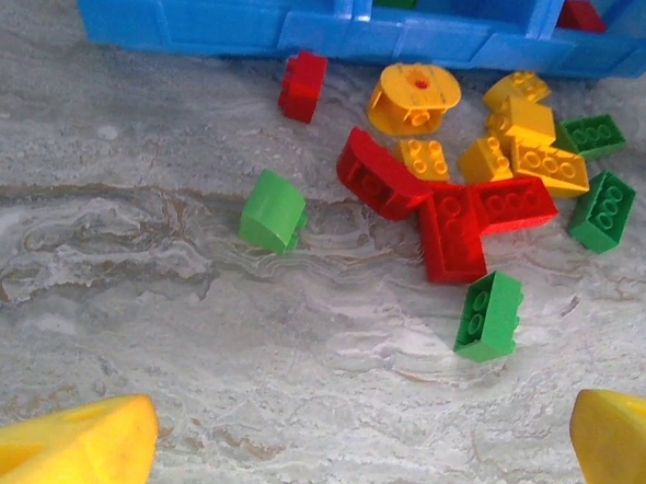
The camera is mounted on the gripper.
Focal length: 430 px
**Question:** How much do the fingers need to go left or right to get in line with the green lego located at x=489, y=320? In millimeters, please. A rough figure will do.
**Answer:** 74 right

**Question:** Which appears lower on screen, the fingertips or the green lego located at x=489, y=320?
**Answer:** the fingertips

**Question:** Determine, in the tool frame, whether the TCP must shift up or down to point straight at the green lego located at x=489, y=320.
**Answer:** down

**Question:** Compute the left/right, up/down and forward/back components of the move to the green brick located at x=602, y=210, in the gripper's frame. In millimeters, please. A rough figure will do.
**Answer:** 185 right, 38 down, 244 forward

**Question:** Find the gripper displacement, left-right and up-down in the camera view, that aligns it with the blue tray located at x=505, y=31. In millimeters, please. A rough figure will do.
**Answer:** 106 right, 86 up

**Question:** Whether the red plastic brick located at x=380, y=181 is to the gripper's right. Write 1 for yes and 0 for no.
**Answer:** 1

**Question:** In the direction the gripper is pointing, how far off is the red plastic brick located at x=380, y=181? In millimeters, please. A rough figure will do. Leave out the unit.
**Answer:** 194

